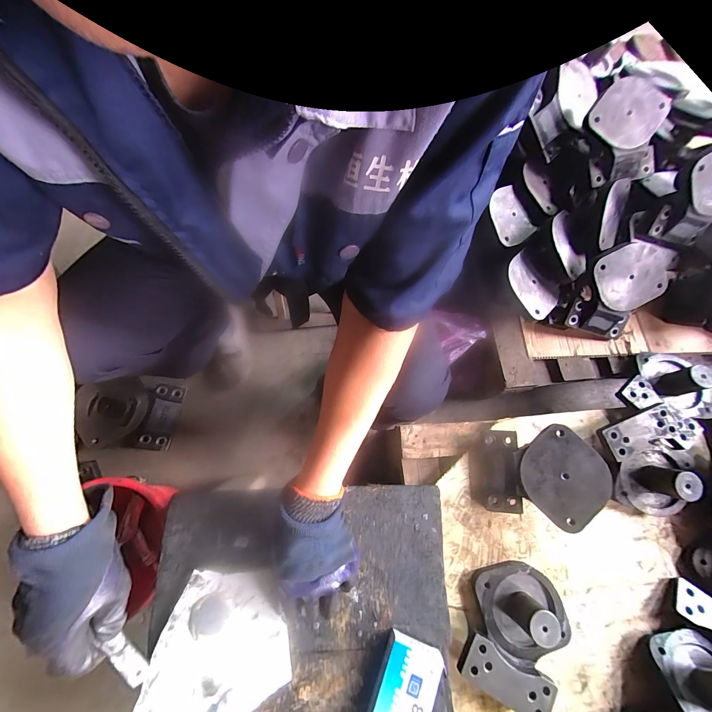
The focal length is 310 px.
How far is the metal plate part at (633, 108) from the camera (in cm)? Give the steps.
Edges: (652, 83), (606, 143)
Actual size ≈ 14.6 cm
Size in the image = sqrt((652 - 606)^2 + (143 - 83)^2) = 76 px
Depth = focal length * actual size / size in the image = 310 * 14.6 / 76 = 59.6 cm
